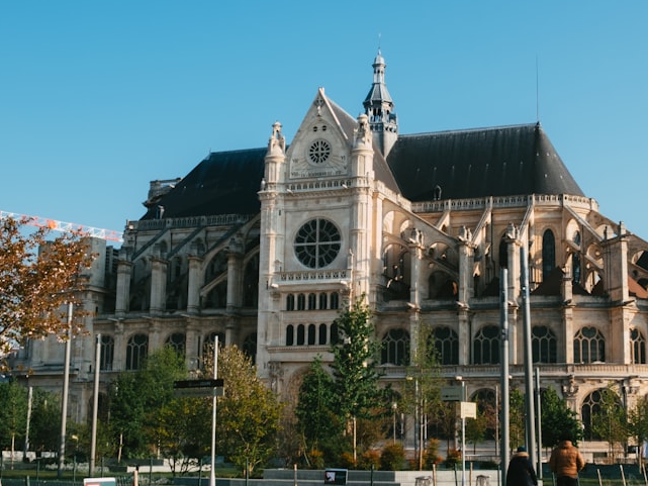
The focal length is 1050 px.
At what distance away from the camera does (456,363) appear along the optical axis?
224 ft

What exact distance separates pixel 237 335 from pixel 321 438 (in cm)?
2328

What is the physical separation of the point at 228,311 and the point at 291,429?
20.6m

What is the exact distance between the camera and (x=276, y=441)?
174 feet

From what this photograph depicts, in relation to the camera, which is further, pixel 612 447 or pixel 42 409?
pixel 42 409

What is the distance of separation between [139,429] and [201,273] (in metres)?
15.7

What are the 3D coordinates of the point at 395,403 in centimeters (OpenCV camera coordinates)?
(416, 933, 6093)

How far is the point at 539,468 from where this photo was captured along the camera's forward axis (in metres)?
39.3

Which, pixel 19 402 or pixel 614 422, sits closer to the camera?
pixel 614 422

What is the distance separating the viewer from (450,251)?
72.8 meters

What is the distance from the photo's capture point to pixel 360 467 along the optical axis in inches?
1802

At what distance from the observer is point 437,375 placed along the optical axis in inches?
2440

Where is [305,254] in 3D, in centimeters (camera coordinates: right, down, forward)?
(-125, 77, 7278)

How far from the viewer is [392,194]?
249ft

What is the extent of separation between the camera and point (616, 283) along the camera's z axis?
6596 cm

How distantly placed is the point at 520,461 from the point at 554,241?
51.1m

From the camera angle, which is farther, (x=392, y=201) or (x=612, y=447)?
(x=392, y=201)

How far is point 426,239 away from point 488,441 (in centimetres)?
1531

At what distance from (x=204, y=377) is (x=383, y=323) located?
42.3 ft

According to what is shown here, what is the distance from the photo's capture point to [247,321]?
76234 mm

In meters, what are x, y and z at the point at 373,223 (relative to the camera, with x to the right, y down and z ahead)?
(3.40, -1.32, 72.05)
